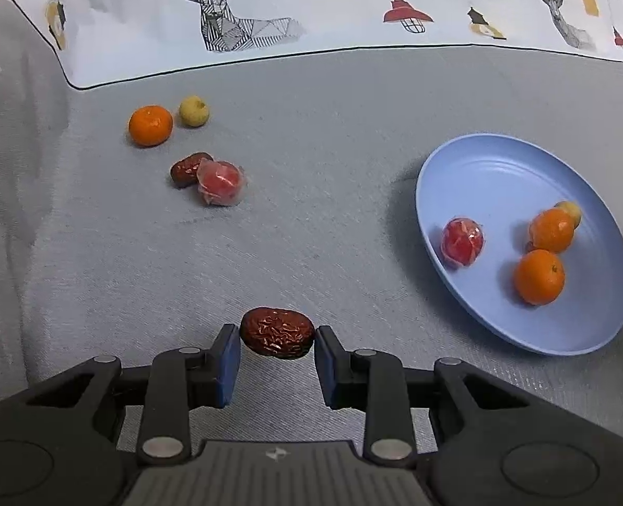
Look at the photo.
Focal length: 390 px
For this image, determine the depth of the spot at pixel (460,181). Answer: approx. 11.6 inches
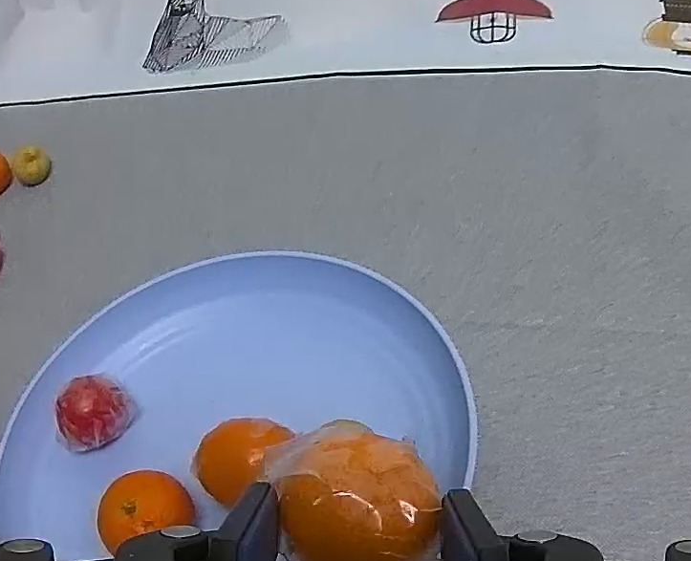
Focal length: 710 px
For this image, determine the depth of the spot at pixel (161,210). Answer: approx. 16.3 inches
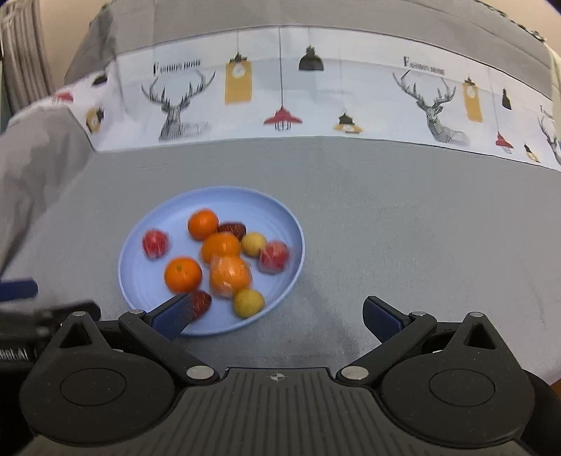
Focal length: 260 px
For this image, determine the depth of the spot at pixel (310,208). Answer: approx. 13.2 inches
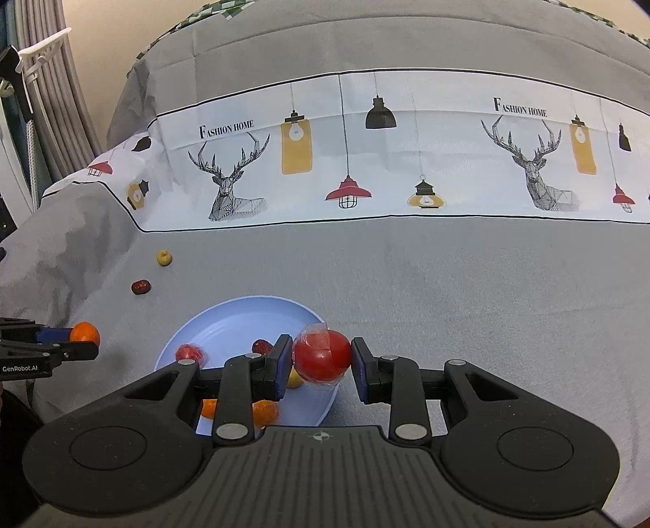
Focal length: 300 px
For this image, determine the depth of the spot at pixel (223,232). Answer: approx. 20.5 inches
